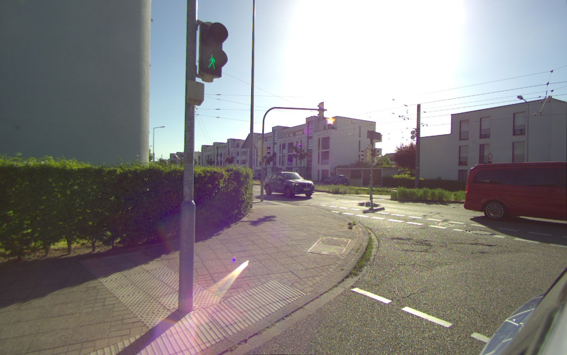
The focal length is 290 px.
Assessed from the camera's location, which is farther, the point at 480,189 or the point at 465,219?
the point at 480,189

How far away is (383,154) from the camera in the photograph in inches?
3117

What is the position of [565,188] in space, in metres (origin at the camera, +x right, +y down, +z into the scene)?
(8.37, 0.41, 8.57)

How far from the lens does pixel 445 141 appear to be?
36.8m

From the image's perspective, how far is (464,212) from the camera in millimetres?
11105

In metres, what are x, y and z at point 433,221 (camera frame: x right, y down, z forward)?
(4.75, 1.41, 9.08)

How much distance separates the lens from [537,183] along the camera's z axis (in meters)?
9.11

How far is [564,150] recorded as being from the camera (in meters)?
28.6

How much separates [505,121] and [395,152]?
53.6 feet

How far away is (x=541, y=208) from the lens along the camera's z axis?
900 centimetres

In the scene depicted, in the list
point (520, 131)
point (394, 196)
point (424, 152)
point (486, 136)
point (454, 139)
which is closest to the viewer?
point (394, 196)

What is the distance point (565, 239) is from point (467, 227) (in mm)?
1961

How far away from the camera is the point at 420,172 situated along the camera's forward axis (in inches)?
1559

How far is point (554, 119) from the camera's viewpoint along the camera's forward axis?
27.7 metres

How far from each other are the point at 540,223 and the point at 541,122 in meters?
27.0

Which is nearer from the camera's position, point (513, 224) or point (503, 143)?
point (513, 224)

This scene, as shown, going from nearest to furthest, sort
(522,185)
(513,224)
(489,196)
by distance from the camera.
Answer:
(513,224)
(522,185)
(489,196)

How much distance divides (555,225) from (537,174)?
60.1 inches

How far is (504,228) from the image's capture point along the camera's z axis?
8.12 metres

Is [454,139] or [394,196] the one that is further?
[454,139]

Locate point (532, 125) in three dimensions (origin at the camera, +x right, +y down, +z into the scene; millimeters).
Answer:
(25088, -4595, 29100)

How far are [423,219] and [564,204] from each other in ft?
12.7

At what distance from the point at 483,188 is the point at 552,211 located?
187 cm
